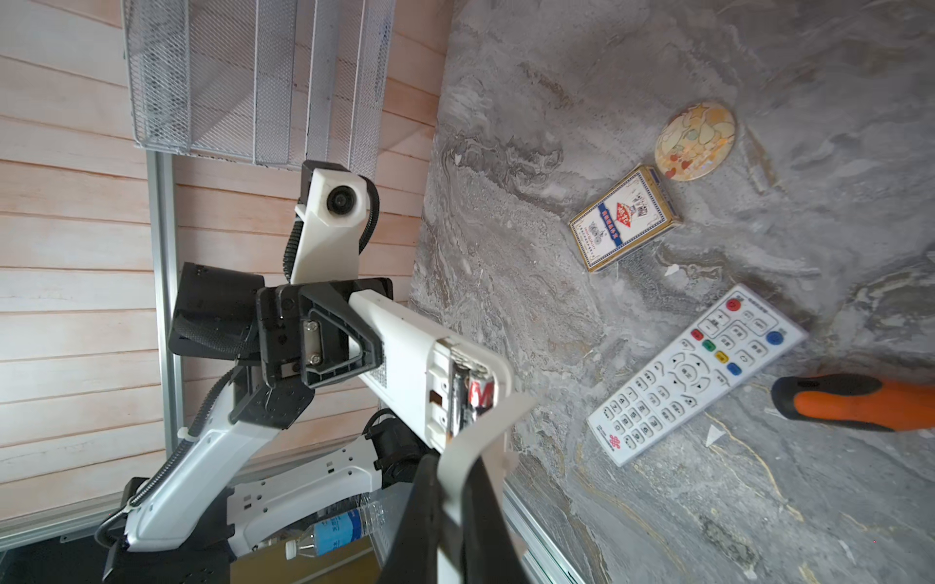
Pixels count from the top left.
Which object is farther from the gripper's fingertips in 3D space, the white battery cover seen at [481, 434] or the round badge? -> The round badge
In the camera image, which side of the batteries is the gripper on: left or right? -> Left
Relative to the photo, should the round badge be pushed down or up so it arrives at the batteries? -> Down
